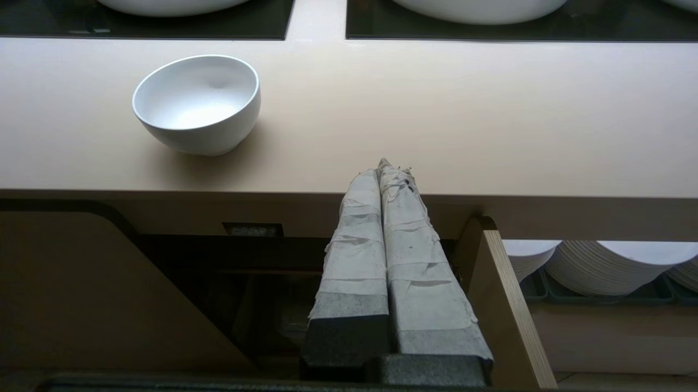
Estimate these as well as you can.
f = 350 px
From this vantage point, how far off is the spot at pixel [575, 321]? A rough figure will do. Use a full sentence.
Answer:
The camera sees the spot at pixel [575, 321] at a depth of 0.78 metres.
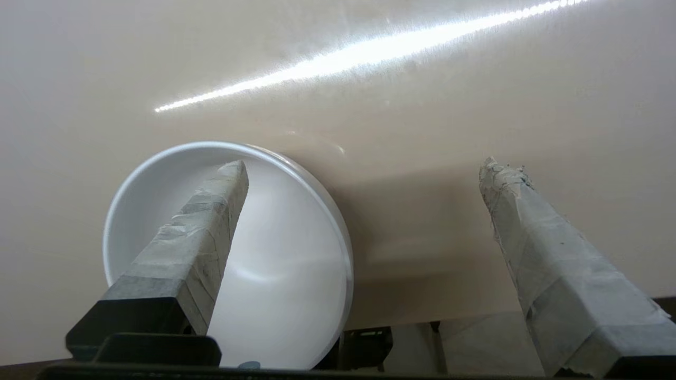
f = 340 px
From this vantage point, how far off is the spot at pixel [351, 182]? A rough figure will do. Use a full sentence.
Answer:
The camera sees the spot at pixel [351, 182] at a depth of 0.19 metres.
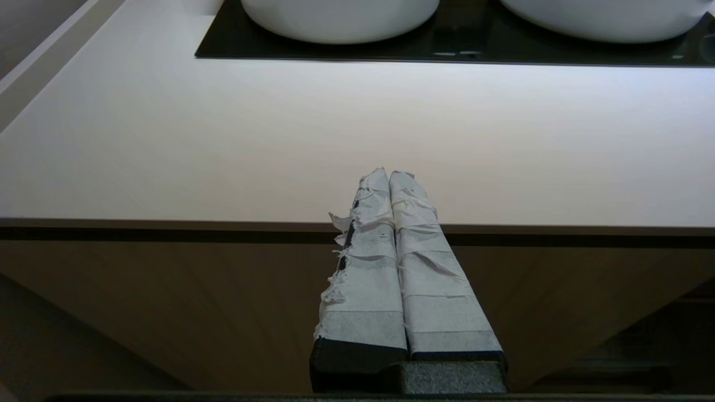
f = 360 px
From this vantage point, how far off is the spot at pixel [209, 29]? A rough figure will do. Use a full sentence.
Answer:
The camera sees the spot at pixel [209, 29] at a depth of 0.35 metres.
